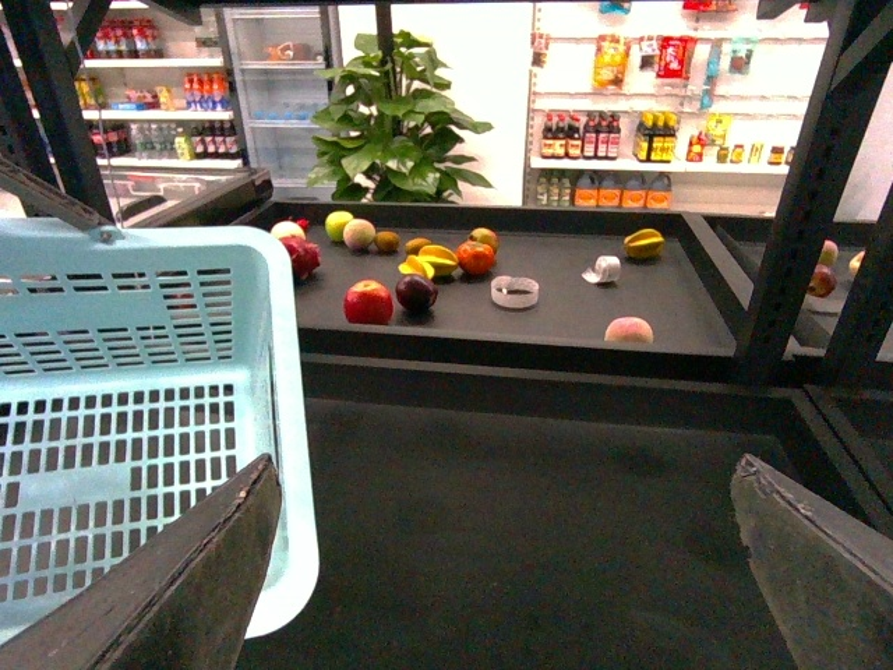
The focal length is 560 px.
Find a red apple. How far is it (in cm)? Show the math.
Position in the image: (367, 300)
Endpoints: (343, 302), (394, 302)
Apparent size = 394 - 343 = 51 px
True size ~ 9.6 cm
Depth = focal length * true size / apparent size = 560 * 9.6 / 51 = 105.4 cm
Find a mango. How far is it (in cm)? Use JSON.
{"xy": [437, 253], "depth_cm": 127.6}
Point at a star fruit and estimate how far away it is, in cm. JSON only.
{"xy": [643, 244], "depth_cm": 132.4}
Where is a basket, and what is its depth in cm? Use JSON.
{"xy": [126, 418], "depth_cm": 50.0}
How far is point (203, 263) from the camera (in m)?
0.401
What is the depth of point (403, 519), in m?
0.648
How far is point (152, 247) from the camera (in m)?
0.383
